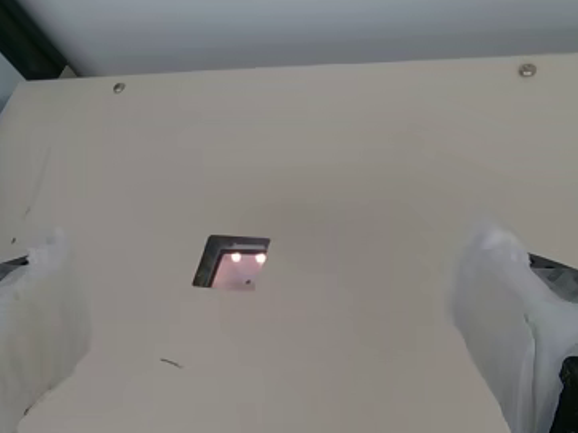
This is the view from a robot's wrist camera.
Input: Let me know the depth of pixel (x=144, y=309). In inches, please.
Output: 21.7 in
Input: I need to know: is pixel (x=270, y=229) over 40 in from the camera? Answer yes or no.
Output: No
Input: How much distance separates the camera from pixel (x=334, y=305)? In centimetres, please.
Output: 48.5 cm
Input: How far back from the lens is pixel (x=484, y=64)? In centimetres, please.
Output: 56.0 cm
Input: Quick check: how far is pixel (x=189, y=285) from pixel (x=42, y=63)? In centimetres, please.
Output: 42.0 cm
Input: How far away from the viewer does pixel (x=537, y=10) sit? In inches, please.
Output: 22.5 in
